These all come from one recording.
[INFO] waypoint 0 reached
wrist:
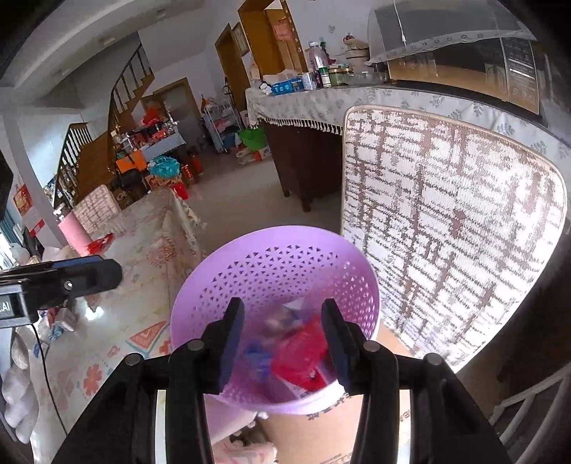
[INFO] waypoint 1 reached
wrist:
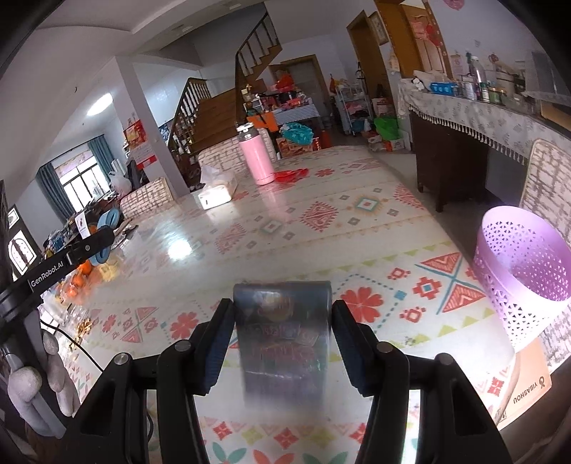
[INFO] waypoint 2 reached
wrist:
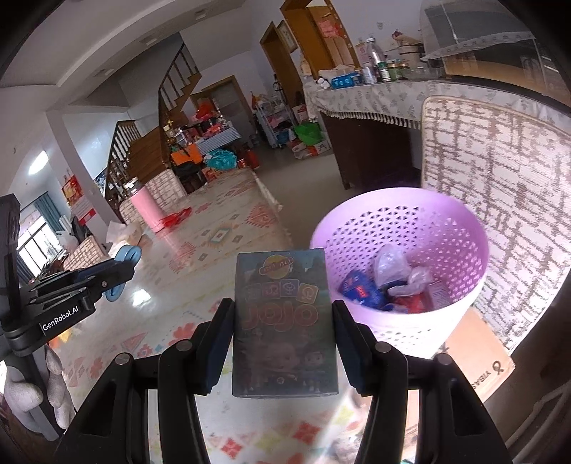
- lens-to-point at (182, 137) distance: 2.657m.
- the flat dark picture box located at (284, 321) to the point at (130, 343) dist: 0.325m.
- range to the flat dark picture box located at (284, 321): 0.106m.
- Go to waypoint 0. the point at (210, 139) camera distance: 3.922m.
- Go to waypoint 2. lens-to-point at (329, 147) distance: 2.858m.
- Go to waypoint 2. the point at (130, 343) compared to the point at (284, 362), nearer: The point at (284, 362).
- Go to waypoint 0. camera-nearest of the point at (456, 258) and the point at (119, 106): The point at (456, 258).
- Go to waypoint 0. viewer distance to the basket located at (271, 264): 0.312m.
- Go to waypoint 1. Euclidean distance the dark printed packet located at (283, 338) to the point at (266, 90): 3.717m.
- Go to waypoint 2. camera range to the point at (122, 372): 0.051m.
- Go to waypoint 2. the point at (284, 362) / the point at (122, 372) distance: 0.071m.
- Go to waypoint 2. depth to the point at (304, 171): 2.544m.
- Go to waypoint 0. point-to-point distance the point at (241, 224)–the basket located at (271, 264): 1.510m.
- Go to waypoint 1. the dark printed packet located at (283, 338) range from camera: 0.114m.
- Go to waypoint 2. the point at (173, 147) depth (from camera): 2.479m.
